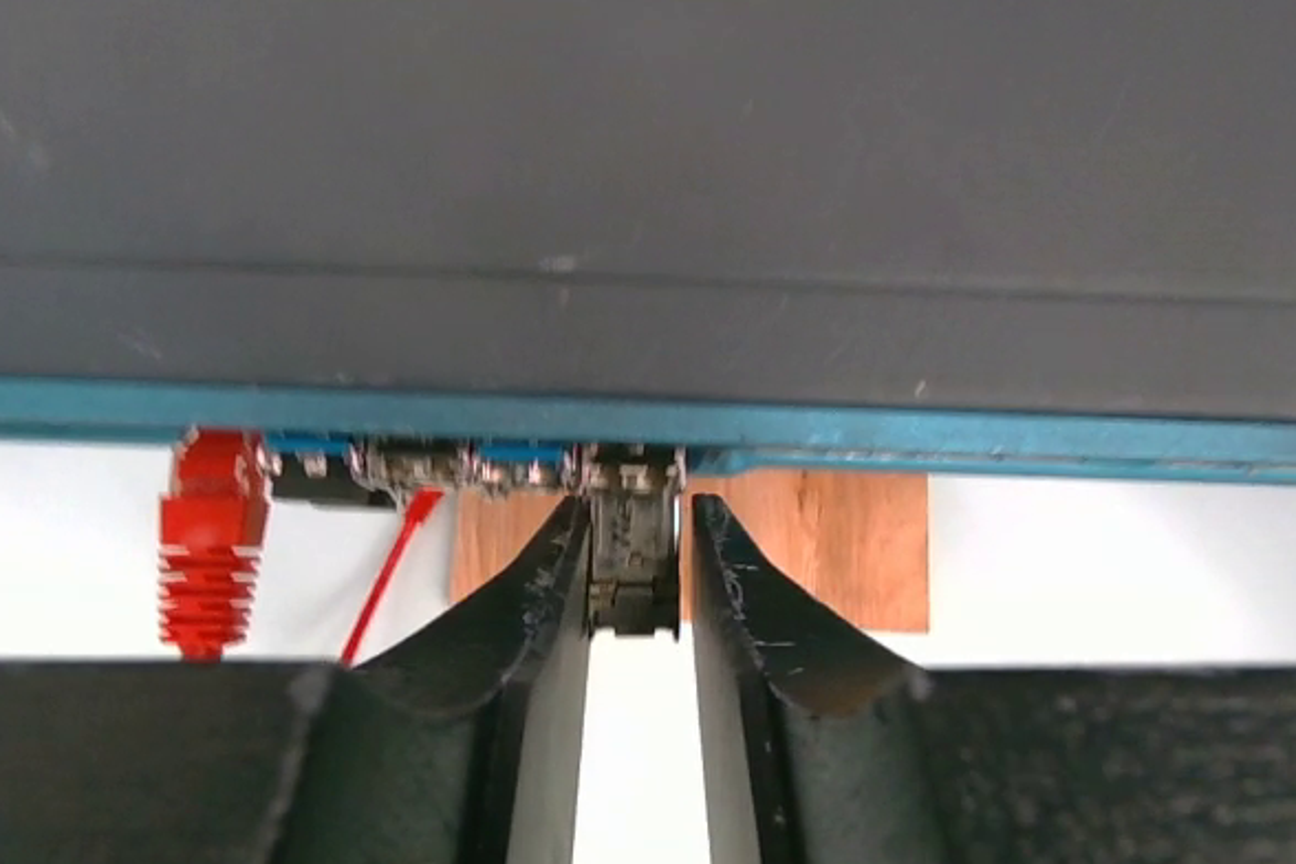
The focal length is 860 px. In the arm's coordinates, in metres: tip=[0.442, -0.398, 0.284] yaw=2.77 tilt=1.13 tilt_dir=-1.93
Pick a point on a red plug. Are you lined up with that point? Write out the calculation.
Red plug: pixel (214, 508)
Going straight down, the gripper lands at: (640, 516)
Gap right in the picture ~ -0.063 m
Gap up in the picture ~ -0.001 m
Picture right, in the arm's axes = (cos(yaw), sin(yaw)) = (cos(2.77), sin(2.77)) = (-0.932, 0.363)
Picture up, in the arm's axes = (-sin(yaw), cos(yaw)) = (-0.363, -0.932)
Move = gap right * picture right + gap up * picture up = -0.063 * (-0.932, 0.363) + (-0.001) * (-0.363, -0.932) = (0.059, -0.022) m
New position = tip + move = (0.442, -0.398) + (0.059, -0.022) = (0.501, -0.420) m
Distance to move = sqrt(0.059**2 + (-0.022)**2) = 0.063 m
Lined up (within 0.02 m)? 0.063 >= 0.02, so no
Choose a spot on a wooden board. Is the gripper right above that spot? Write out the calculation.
Wooden board: pixel (847, 530)
Going straight down, the gripper lands at: (640, 516)
Gap right in the picture ~ 0.085 m
Gap up in the picture ~ 0.027 m
Picture right, in the arm's axes = (cos(yaw), sin(yaw)) = (cos(2.77), sin(2.77)) = (-0.932, 0.363)
Picture up, in the arm's axes = (-sin(yaw), cos(yaw)) = (-0.363, -0.932)
Move = gap right * picture right + gap up * picture up = 0.085 * (-0.932, 0.363) + 0.027 * (-0.363, -0.932) = (-0.089, 0.006) m
New position = tip + move = (0.442, -0.398) + (-0.089, 0.006) = (0.353, -0.392) m
Distance to move = sqrt((-0.089)**2 + 0.006**2) = 0.089 m
Lined up (within 0.02 m)? 0.089 >= 0.02, so no
